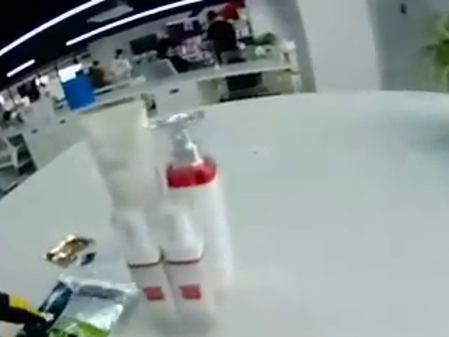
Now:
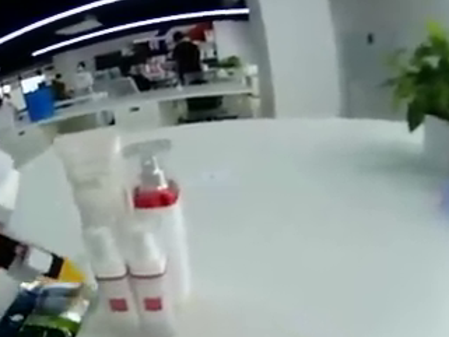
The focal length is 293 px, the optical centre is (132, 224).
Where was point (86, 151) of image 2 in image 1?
[110, 128]
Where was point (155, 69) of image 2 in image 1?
[192, 50]
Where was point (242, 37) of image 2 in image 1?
[276, 13]
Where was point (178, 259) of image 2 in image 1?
[217, 242]
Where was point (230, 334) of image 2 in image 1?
[274, 325]
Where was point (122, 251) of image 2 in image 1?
[155, 235]
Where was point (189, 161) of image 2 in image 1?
[228, 139]
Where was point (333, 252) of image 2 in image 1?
[384, 232]
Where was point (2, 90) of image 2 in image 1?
[39, 81]
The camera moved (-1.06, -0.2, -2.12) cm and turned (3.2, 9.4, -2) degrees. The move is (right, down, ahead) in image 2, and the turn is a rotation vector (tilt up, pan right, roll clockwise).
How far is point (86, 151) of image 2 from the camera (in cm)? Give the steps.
Match in image 1: (110, 128)
Lens distortion: too large to triangulate
Depth ~ 24.1 cm
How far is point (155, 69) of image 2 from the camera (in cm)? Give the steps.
Match in image 1: (192, 50)
Lens distortion: too large to triangulate
Depth ~ 432.7 cm
